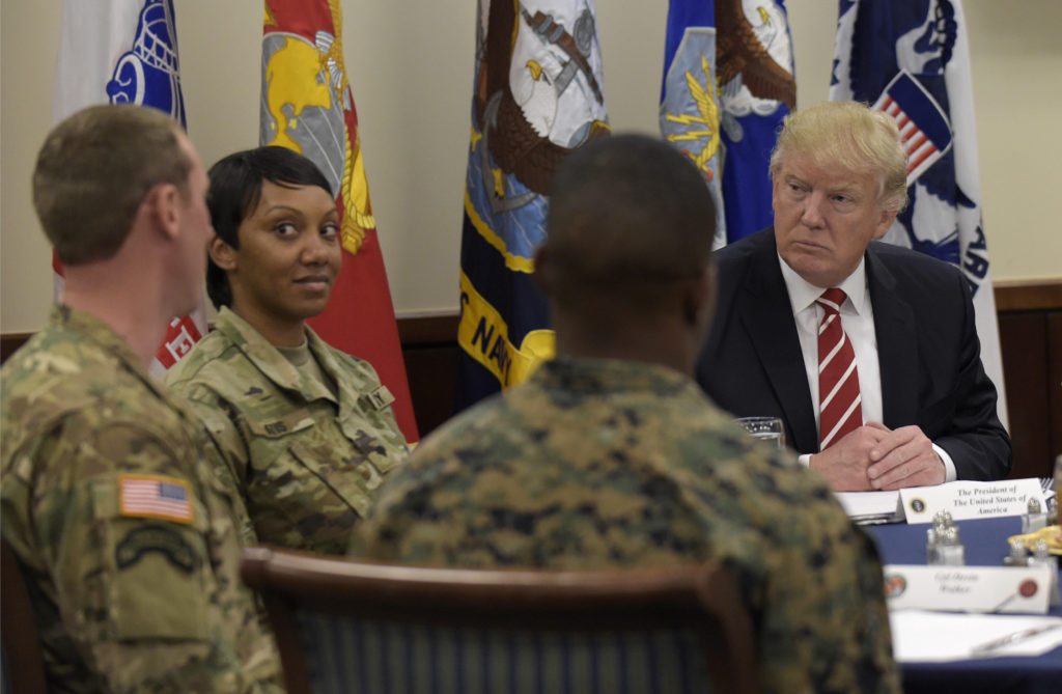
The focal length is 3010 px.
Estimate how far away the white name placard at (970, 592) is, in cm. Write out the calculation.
Endpoints: (884, 585), (1052, 589)
Physical size ≈ 21.1 cm
Size in pixels = √((1052 − 884)² + (589 − 585)²) = 168 px
Depth = focal length × physical size ÷ size in pixels = 3010 × 21.1 ÷ 168 = 378.0 cm
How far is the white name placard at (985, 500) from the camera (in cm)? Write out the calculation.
Endpoints: (902, 505), (1052, 494)
Physical size ≈ 21.7 cm
Size in pixels = √((1052 − 902)² + (505 − 494)²) = 150 px
Depth = focal length × physical size ÷ size in pixels = 3010 × 21.7 ÷ 150 = 435.4 cm
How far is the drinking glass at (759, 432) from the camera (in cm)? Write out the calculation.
Endpoints: (739, 423), (783, 423)
Physical size ≈ 6.3 cm
Size in pixels = 783 − 739 = 44 px
Depth = focal length × physical size ÷ size in pixels = 3010 × 6.3 ÷ 44 = 431.0 cm
